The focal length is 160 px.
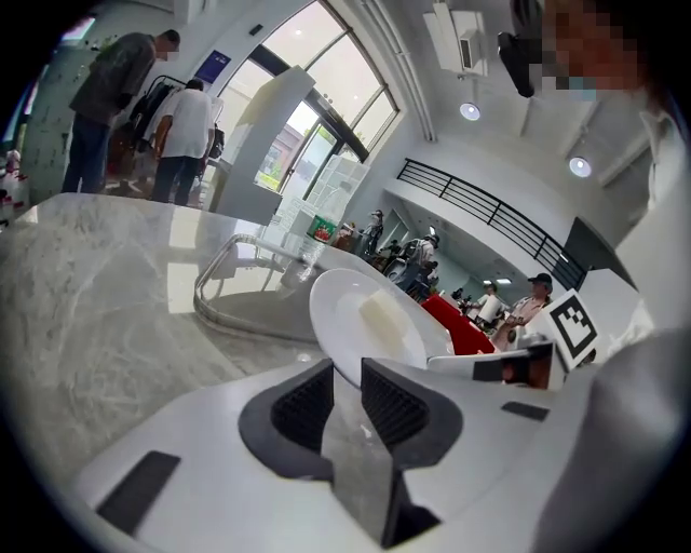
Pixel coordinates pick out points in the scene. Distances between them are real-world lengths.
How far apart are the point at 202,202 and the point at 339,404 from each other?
2.751 m

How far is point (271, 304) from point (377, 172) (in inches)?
188.88

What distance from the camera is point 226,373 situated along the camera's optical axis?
0.364 feet

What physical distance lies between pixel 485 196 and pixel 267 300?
5.283 meters

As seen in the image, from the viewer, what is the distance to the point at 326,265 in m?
0.491

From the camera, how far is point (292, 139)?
2625mm

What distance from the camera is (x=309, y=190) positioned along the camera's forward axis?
3.448m

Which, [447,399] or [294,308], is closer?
[447,399]

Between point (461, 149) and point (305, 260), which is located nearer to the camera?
point (305, 260)

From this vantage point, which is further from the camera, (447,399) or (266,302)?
(266,302)

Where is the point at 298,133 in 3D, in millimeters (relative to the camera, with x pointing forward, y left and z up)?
(2606, 992, 2914)

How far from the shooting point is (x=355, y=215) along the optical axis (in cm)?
439.6

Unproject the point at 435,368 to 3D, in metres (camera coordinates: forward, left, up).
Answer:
(0.147, -0.094, -0.099)

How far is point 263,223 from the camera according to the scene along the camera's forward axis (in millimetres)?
1634

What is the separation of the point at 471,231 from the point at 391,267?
2580 mm

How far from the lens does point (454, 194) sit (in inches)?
145.31

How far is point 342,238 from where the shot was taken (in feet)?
12.308
